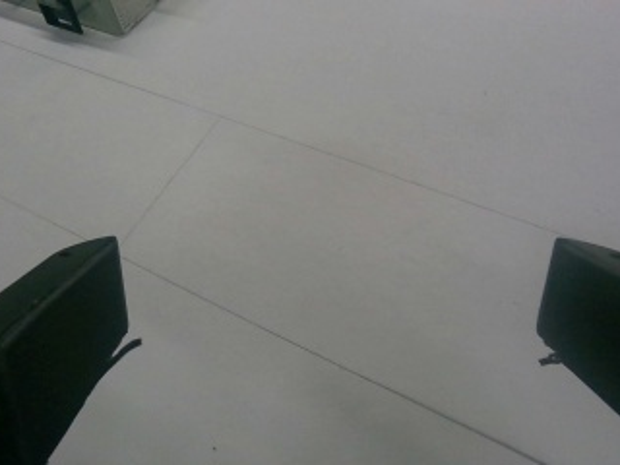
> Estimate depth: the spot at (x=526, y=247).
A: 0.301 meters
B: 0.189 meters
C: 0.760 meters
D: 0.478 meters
B
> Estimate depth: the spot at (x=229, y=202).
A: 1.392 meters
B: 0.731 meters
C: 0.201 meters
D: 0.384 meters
C
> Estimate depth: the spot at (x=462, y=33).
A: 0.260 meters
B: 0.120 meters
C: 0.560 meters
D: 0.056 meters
A
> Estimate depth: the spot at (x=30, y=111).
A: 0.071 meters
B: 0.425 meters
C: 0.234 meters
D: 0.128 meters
C
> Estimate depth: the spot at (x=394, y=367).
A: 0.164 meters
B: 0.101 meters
A
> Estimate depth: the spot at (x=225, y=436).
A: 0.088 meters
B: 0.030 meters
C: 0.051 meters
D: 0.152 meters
D
